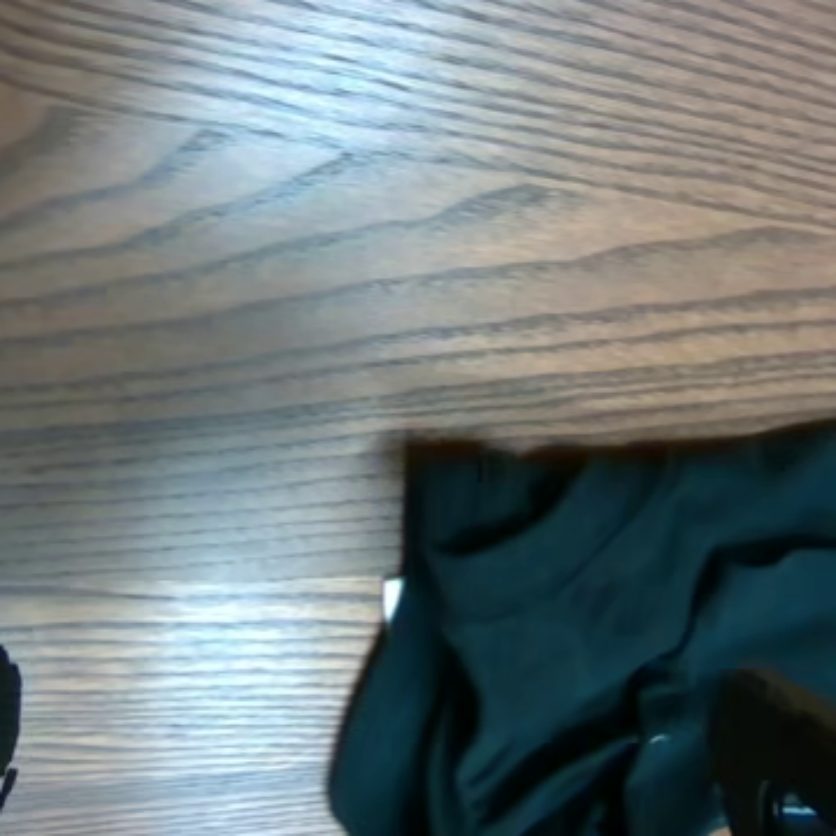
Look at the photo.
(1) Advance the TCP 4.8 cm along its approach direction: would it remain short of the small white tag at pixel (395, 597)? True or false?
Solution: True.
(2) Sideways move to line up with the small white tag at pixel (395, 597), please. Give it in centimeters.
Solution: Right 0.8 cm.
